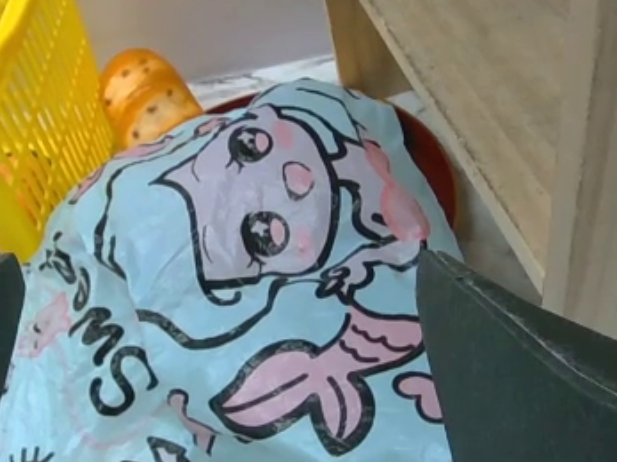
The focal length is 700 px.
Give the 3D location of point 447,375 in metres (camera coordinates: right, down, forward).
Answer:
(0.025, 0.027, 0.135)

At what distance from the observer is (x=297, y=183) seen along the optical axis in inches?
13.32

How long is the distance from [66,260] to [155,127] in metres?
0.25

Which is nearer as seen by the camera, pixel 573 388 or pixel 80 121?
pixel 573 388

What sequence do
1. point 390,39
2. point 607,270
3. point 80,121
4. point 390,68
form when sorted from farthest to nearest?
1. point 390,68
2. point 80,121
3. point 390,39
4. point 607,270

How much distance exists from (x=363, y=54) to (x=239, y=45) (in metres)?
0.16

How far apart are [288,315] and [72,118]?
0.33 metres

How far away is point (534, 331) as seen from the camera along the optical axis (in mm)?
103

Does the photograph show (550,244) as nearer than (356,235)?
Yes

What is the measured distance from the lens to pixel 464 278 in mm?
129

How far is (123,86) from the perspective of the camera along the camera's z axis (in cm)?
63.0

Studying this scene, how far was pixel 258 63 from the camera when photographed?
29.49 inches

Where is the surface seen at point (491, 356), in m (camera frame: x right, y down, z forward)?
(0.027, 0.019, 0.110)

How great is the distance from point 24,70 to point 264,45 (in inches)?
12.93

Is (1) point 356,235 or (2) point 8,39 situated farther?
(2) point 8,39

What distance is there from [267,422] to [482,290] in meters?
0.17

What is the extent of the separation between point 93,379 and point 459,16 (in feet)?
0.89

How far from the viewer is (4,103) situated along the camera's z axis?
416 millimetres

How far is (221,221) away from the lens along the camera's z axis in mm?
332

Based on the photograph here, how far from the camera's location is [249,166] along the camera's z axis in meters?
0.34

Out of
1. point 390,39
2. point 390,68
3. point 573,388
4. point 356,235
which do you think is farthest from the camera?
point 390,68

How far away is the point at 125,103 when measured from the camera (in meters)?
0.62

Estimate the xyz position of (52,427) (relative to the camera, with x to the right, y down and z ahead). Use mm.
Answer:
(-127, 97, 342)
